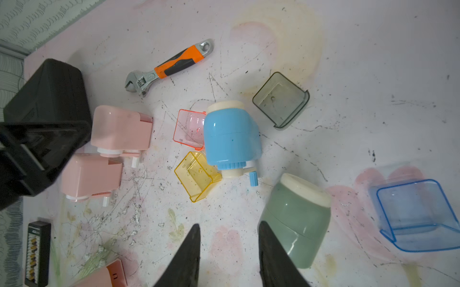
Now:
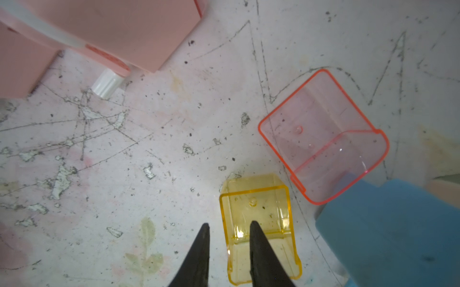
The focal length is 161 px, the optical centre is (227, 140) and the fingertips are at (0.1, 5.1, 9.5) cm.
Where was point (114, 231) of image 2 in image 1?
[161, 224]
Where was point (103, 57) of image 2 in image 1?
[129, 153]
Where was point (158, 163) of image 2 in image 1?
[162, 181]
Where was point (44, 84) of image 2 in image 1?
[122, 179]
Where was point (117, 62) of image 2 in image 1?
[133, 153]
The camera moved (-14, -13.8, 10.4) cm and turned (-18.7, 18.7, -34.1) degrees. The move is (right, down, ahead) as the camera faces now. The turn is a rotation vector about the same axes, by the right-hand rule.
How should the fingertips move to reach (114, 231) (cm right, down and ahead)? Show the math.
Match in image 1: (161, 224)
Lens distortion: small
Without the rotation = (161, 224) rotated by (18.7, -18.7, 34.1) degrees = (69, 105)
Parallax in y = 105 - 231 = -126 px
Pixels from centre = 105 - 140 = -35 px
Depth = (focal length · move down - pixels from centre · move ahead) / parallax = (161 · (-13.8) - (-35) · 10.4) / (-126) = (-2221.8 - (-364)) / (-126) = -1857.8 / (-126) = 14.7 cm
Right of the camera ≈ -10.3 cm
Down from the camera ≈ 7.7 cm
Offset = (right, down, depth) - fingertips = (-10.3, 7.7, 14.7) - (0.1, 5.1, 9.5) = (-10.4, 2.6, 5.2) cm
If I closed now, would that point be between the fingertips? no
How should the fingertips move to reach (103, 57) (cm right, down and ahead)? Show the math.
Match in image 1: (129, 153)
Lens distortion: small, but non-square pixels can throw off triangulation
Depth ≈ 9.4 cm
Right of the camera ≈ -7.2 cm
Down from the camera ≈ -4.5 cm
Offset = (right, down, depth) - fingertips = (-7.2, -4.5, 9.4) - (0.1, 5.1, 9.5) = (-7.3, -9.6, -0.1) cm
If I closed now, would that point be between the fingertips? no
